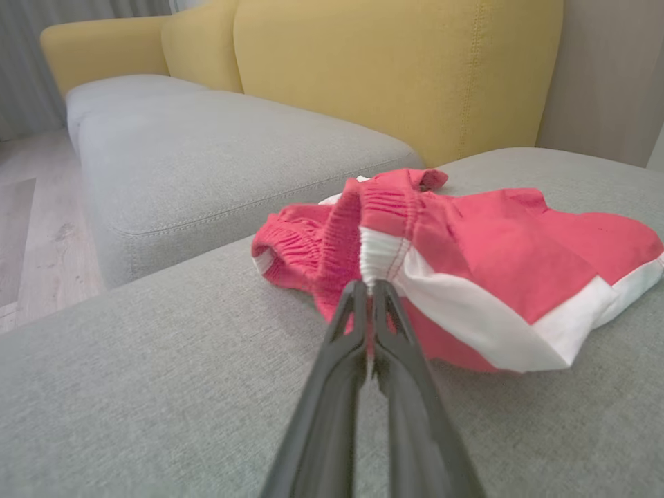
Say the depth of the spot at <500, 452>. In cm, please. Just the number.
13.0
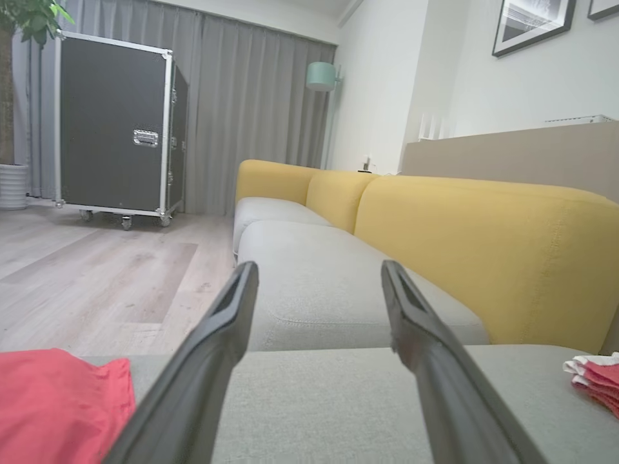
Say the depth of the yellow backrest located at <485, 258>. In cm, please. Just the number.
82.5
